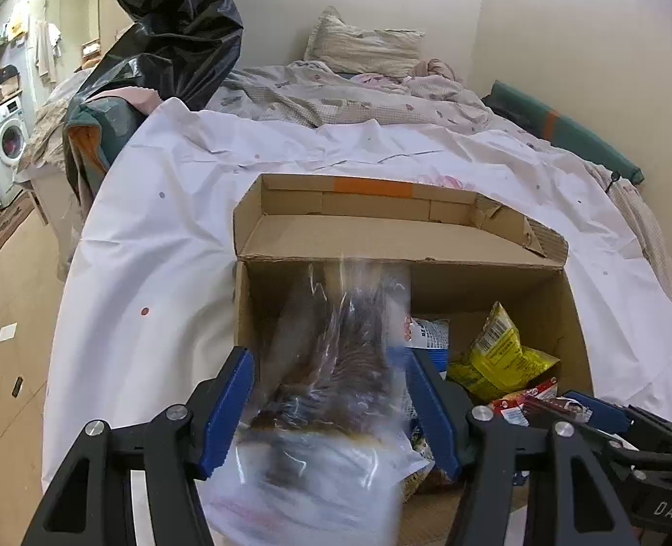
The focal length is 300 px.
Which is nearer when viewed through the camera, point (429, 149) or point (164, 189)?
point (164, 189)

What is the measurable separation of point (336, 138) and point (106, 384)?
69.9 centimetres

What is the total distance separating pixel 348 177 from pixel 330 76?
0.944 meters

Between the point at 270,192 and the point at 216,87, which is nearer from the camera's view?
the point at 270,192

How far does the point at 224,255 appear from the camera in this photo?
364 millimetres

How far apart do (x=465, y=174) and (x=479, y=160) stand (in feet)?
0.432

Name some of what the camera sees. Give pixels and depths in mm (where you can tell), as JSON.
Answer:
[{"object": "blurred clear bag", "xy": [326, 403]}, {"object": "box", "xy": [512, 253], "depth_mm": 239}]

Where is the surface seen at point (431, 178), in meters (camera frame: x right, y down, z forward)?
(0.183, -0.181, 0.535)

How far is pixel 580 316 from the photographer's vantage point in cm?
33.6

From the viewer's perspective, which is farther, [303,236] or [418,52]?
[418,52]

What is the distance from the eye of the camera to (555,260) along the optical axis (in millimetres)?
234

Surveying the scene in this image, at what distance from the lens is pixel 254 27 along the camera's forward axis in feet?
3.403

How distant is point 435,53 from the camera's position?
1294 millimetres

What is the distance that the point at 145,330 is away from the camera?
0.878 ft

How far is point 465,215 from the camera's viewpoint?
0.381 m

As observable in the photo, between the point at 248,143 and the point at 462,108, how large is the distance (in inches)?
31.47

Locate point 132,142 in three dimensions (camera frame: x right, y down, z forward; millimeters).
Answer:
(-299, -196, 338)

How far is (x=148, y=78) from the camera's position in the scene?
1.263 feet
